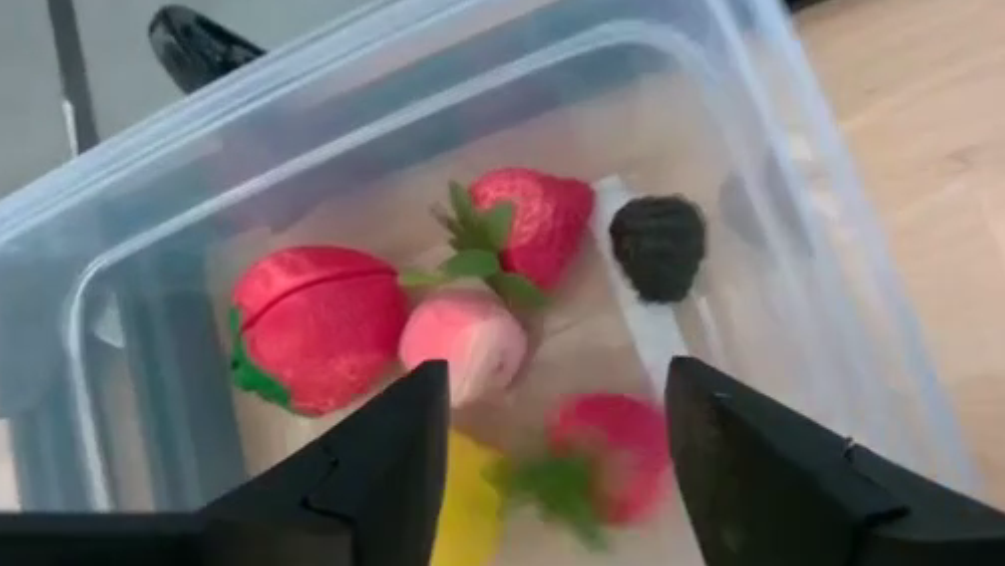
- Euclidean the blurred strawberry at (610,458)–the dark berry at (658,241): 5.7 centimetres
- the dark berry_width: 2.3 centimetres
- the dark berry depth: 16.2 centimetres
